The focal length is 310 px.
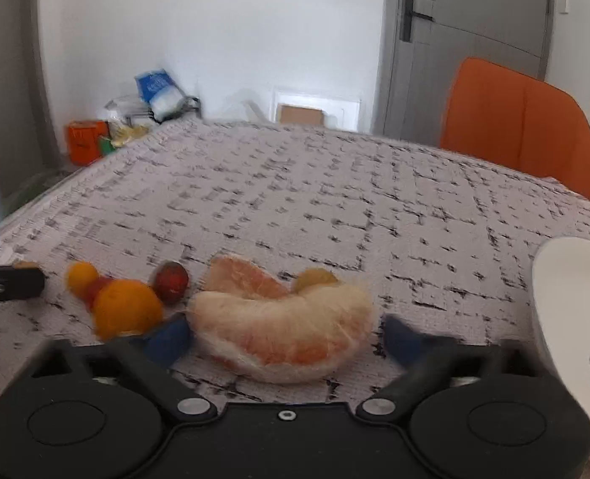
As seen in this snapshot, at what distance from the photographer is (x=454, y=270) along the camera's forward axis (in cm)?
20.0

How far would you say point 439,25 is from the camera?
1.122m

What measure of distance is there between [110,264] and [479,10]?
5.608 ft

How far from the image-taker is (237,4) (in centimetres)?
131.1

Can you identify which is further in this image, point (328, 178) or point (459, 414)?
point (328, 178)

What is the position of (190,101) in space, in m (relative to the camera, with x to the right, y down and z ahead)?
(-0.604, -0.807, 1.642)

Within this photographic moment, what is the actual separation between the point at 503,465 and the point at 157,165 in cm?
35.9

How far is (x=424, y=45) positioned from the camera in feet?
3.967

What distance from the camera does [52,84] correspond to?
1699 mm

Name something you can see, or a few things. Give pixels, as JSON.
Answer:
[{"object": "white bowl", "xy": [574, 321]}]

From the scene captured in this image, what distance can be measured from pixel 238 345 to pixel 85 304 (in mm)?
116

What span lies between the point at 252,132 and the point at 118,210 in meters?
0.226

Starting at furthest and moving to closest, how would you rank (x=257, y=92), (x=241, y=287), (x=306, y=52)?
(x=257, y=92) > (x=306, y=52) > (x=241, y=287)

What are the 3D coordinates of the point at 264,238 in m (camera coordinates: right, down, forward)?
(-0.021, -0.001, 0.215)

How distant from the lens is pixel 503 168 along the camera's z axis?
0.370 meters

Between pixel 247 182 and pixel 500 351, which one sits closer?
pixel 500 351

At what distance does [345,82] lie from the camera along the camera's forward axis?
1446 mm

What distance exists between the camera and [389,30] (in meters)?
1.214
